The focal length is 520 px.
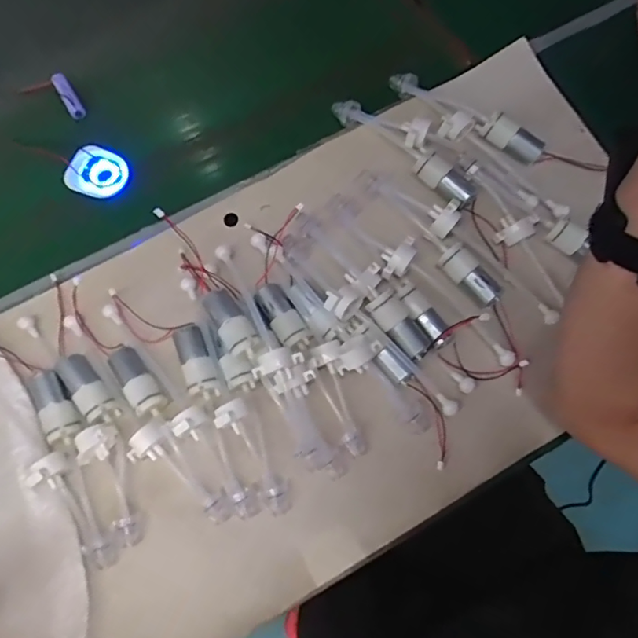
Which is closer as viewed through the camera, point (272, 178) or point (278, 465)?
point (278, 465)

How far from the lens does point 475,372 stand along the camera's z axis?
44.5 cm

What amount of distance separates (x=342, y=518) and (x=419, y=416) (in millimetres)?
103

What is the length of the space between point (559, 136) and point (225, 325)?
348 mm

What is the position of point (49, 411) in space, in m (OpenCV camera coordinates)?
(-0.217, 0.075, 0.419)

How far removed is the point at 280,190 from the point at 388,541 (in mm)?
322

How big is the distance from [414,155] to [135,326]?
0.968 ft

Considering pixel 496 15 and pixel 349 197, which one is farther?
pixel 496 15

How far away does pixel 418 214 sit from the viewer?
0.47 m

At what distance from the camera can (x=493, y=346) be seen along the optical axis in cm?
44.5

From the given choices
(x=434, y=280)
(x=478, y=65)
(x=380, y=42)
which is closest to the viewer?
(x=434, y=280)

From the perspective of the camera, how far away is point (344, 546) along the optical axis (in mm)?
411

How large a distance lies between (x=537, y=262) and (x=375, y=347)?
17.2 centimetres

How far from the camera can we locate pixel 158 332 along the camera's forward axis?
454 millimetres

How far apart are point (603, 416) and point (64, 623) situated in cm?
41.7

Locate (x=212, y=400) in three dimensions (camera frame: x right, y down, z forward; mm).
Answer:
(-89, 68, 431)

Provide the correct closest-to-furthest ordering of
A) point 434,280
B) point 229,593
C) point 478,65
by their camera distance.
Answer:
point 229,593 → point 434,280 → point 478,65

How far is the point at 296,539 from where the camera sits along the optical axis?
40.9 centimetres

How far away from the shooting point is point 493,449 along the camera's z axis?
0.43 meters

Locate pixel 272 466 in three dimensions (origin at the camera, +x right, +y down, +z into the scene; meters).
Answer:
(-0.038, 0.120, 0.423)

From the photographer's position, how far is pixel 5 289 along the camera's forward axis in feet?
1.89

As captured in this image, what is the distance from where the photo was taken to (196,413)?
16.06 inches

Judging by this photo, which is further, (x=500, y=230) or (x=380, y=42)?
(x=380, y=42)
